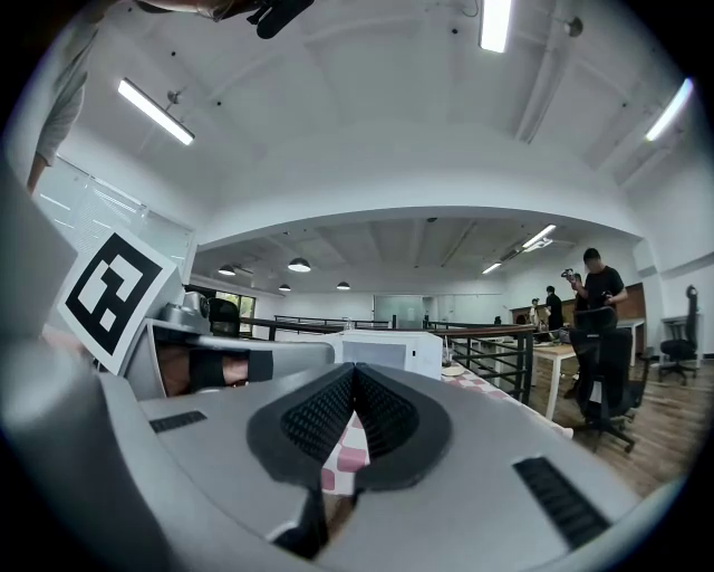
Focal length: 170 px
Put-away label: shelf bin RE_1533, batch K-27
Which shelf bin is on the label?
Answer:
RE_1533
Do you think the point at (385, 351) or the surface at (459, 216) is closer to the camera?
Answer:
point at (385, 351)
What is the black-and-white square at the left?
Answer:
A printed square marker
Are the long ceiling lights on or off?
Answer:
On
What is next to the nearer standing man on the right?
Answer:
A black office chair
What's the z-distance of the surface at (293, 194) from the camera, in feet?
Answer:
6.4
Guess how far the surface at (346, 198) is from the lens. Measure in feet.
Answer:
5.7
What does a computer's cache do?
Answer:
It keeps frequently used data close at hand so it can be reached faster.
